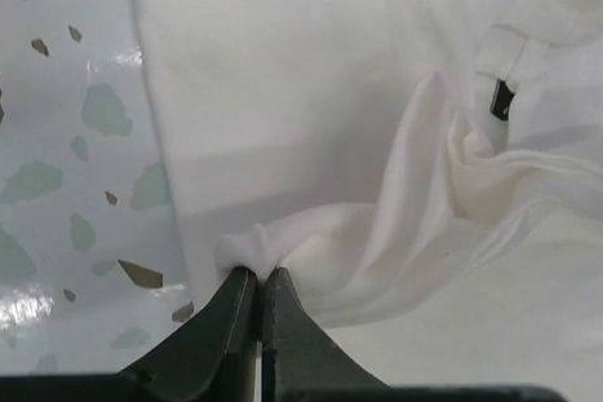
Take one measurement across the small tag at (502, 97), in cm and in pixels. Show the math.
Actual size ≈ 1.4 cm
Edges: (498, 118), (506, 85)
Size in the image = √((506 − 498)² + (118 − 85)²) = 34 px
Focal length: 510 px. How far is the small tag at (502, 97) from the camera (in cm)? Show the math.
Depth = focal length × actual size / size in the image = 510 × 1.4 / 34 = 21.0 cm
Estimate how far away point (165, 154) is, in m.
0.18
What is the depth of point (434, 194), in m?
0.17
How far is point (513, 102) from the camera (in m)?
0.22
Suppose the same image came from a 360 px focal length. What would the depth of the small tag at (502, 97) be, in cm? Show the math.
Depth = focal length × actual size / size in the image = 360 × 1.4 / 34 = 14.8 cm
